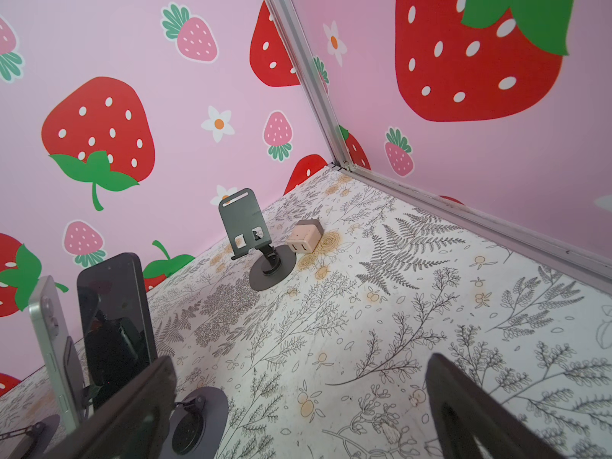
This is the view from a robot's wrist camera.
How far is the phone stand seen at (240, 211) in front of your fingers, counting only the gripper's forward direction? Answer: 27.1 cm
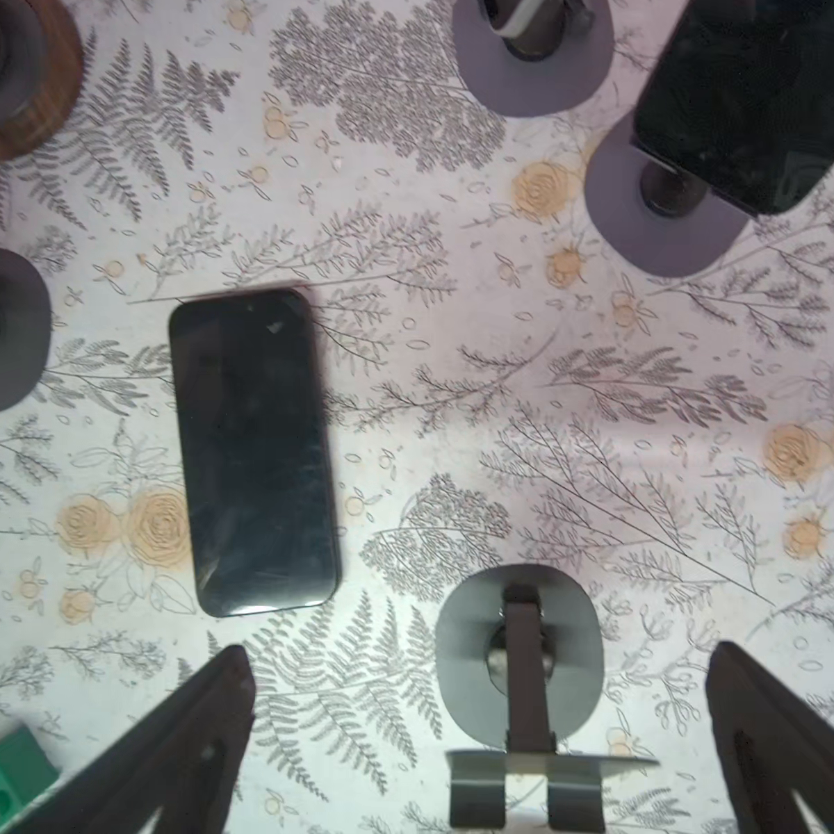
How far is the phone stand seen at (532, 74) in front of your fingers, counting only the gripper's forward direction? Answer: 22.8 cm
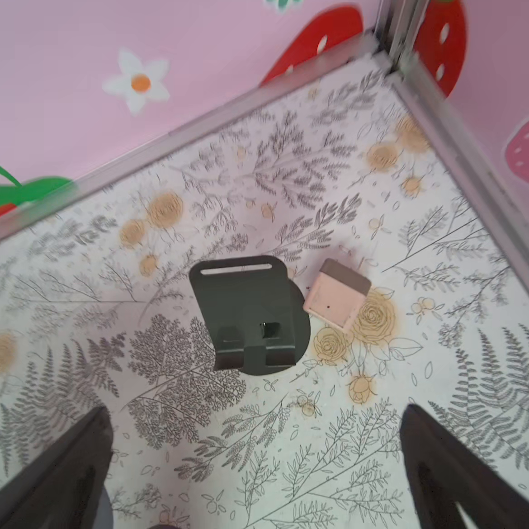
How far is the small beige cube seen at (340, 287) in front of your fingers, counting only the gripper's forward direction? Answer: 14.2 cm
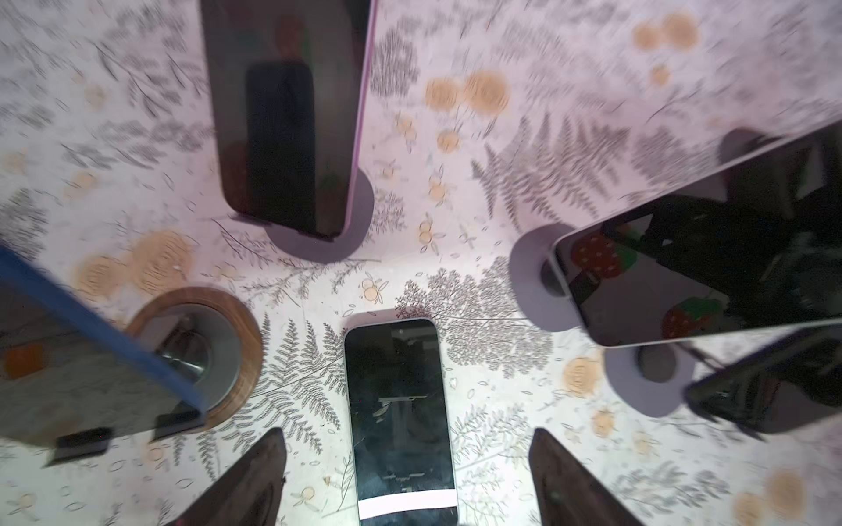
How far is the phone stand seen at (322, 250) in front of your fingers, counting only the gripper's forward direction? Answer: 15.3 cm
